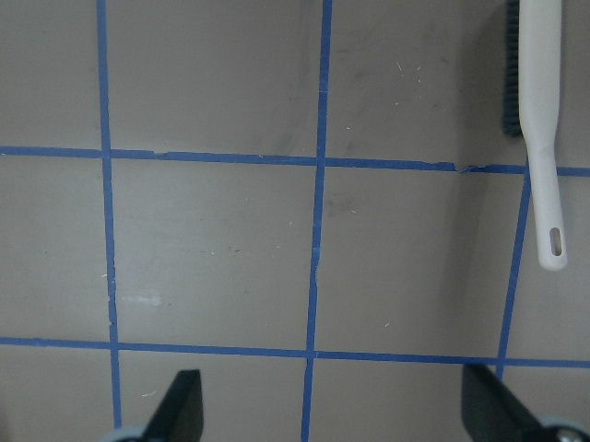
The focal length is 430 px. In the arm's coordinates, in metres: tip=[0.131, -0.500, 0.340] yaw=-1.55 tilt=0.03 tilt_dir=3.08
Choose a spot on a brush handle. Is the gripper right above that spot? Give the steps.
Brush handle: at (539, 22)
Spot straight below the gripper: (310, 232)
Error right in the image ≈ 0.220 m
Error up in the image ≈ 0.209 m
Image right, in the arm's axes = (cos(yaw), sin(yaw)) = (cos(-1.55), sin(-1.55)) = (0.021, -1.000)
Image up, in the arm's axes = (-sin(yaw), cos(yaw)) = (1.000, 0.021)
Move = error right × image right + error up × image up = 0.220 × (0.021, -1.000) + 0.209 × (1.000, 0.021) = (0.214, -0.216) m
Goal = tip + move = (0.131, -0.500) + (0.214, -0.216) = (0.345, -0.716) m
Length of the move = √(0.214² + (-0.216)²) = 0.304 m
Lined up (within 0.02 m)? 0.304 ≥ 0.02, so no
